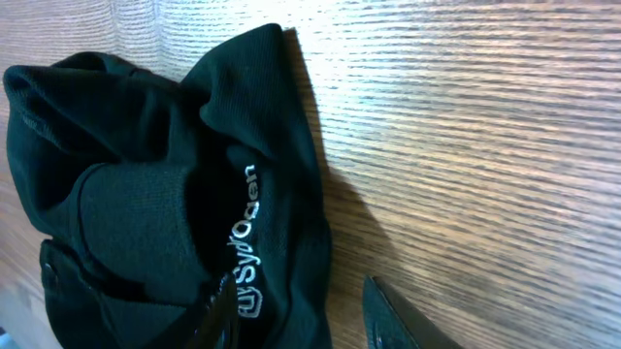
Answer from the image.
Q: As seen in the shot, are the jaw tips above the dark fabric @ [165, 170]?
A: no
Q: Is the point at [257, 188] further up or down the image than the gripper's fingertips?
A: up
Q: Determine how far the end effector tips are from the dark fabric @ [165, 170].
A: 0.060 m
